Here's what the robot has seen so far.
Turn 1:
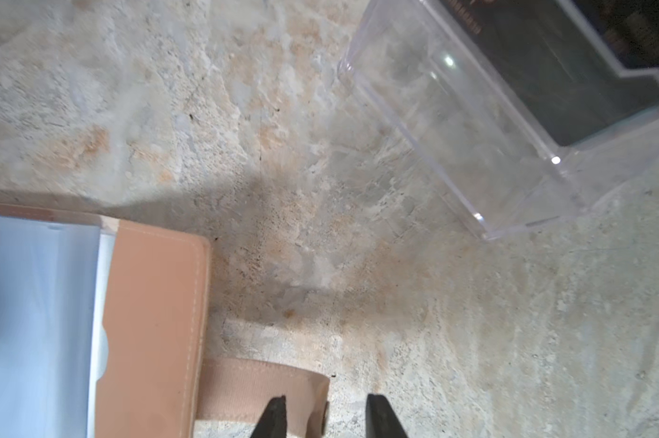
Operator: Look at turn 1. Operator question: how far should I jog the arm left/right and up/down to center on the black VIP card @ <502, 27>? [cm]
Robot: 6.4 to the right, 9.8 up
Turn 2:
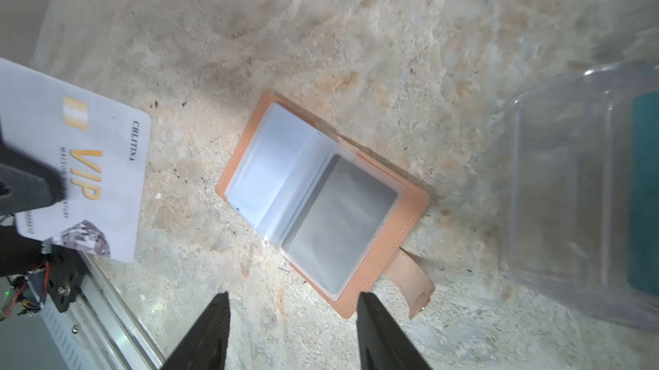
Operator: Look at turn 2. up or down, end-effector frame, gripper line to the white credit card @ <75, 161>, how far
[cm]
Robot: 3.1 up
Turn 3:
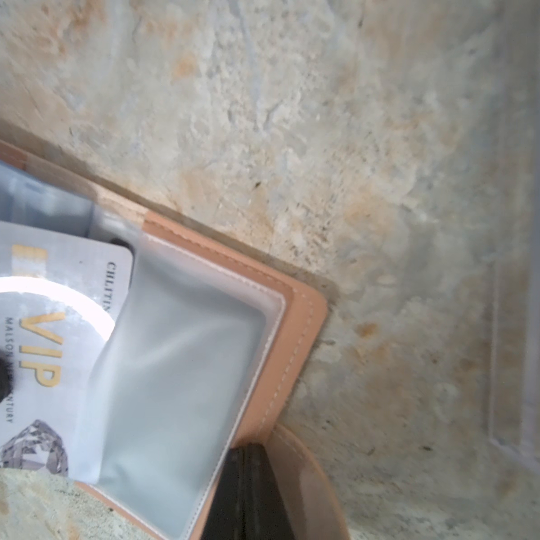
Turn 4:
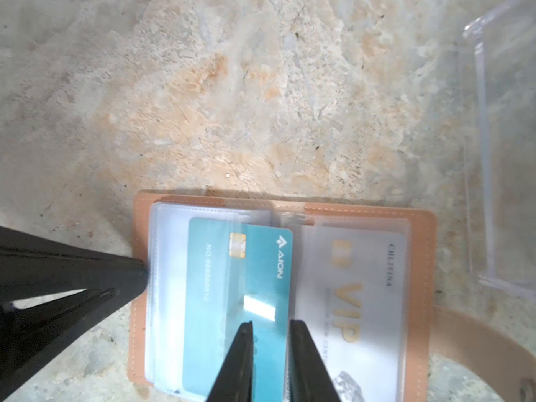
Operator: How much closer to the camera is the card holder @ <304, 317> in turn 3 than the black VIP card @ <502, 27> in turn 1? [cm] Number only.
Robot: 3.1
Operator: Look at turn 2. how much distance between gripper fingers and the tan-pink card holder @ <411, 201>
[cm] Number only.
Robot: 12.4
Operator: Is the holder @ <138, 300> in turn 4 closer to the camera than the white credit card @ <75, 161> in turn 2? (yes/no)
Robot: no
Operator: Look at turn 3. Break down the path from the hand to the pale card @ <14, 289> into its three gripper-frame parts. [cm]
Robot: 7.2 to the left, 4.6 up, 1.9 forward
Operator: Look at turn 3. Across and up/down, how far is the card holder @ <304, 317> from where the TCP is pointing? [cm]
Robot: 1.6 to the right, 4.1 up
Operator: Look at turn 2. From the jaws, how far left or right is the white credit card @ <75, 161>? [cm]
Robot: 10.7 to the left
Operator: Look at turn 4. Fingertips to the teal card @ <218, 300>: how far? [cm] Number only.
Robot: 5.9
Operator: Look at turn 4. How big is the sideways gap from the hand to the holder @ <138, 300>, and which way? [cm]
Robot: 8.3 to the left
